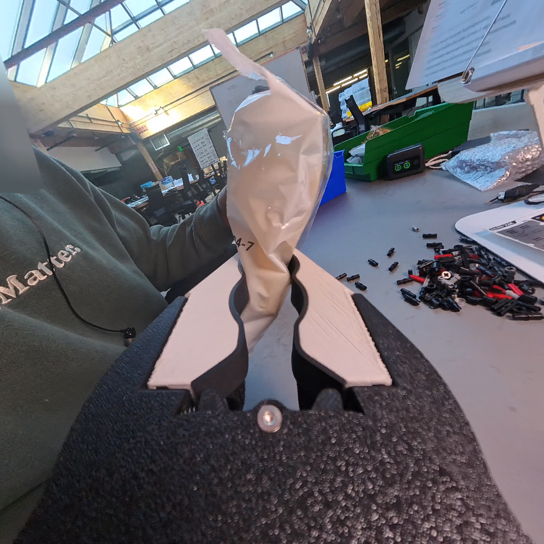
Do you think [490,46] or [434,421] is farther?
[490,46]

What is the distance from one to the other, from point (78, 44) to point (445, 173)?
7342mm

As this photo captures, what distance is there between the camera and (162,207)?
3.580 m

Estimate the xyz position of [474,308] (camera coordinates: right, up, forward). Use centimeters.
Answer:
(17.4, -3.1, 19.6)

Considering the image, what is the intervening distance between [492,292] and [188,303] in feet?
0.818

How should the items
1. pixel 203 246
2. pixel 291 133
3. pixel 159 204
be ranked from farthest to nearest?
1. pixel 159 204
2. pixel 203 246
3. pixel 291 133

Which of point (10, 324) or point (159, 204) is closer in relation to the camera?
point (10, 324)

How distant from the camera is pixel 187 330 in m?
0.078

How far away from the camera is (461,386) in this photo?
5.98 inches

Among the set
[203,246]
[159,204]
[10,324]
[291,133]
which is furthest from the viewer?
[159,204]

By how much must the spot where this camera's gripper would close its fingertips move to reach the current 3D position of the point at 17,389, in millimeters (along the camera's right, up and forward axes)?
(-202, -108, 29)

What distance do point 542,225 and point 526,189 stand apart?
11.2cm

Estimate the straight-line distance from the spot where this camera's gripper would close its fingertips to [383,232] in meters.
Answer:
0.279

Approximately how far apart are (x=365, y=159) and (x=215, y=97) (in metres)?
2.234

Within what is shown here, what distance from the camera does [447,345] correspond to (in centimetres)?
17.8

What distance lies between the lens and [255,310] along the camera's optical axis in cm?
11.6

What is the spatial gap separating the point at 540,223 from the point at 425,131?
1.476 feet

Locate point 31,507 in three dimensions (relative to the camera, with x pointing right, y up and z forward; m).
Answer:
(-0.187, -0.183, 0.177)

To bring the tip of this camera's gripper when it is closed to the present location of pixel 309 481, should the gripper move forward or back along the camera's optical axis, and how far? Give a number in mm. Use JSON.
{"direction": "back", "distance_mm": 110}

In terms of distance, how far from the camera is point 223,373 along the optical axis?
0.067 m

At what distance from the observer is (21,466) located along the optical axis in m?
0.175

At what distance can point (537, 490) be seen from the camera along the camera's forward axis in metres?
0.106

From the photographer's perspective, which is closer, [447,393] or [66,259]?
[447,393]

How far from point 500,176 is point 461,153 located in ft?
0.358

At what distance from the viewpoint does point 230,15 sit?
13.354 ft

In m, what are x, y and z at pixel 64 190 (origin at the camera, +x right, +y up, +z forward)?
(-0.279, 0.109, 0.307)

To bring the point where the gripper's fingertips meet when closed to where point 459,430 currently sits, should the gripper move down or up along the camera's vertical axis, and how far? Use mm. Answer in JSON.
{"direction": "down", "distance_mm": 52}
